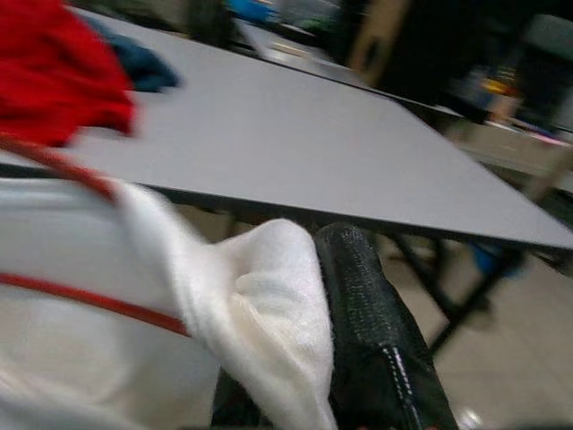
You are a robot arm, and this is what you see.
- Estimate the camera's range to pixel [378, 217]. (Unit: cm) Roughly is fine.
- Approximately 40 cm
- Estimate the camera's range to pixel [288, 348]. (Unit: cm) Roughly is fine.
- Approximately 6 cm
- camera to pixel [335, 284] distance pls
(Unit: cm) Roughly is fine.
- Approximately 6 cm
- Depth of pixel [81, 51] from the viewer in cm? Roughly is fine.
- Approximately 36 cm
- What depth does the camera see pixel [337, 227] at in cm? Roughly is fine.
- Approximately 8 cm
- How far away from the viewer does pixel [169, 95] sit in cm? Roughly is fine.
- Approximately 49 cm
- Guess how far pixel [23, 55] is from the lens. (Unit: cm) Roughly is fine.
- Approximately 34 cm
